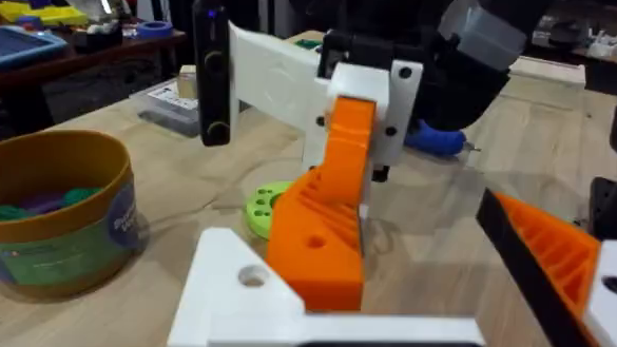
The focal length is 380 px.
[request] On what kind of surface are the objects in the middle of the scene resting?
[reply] They are resting on a light, wood-toned tabletop.
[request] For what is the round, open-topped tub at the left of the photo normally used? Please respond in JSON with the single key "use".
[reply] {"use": "holding or storing items"}
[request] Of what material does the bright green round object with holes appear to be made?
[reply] It appears to be made of plastic.
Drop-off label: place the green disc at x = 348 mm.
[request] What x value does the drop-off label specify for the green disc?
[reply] 348 mm
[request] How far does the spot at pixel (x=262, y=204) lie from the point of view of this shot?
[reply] Around 0.412m
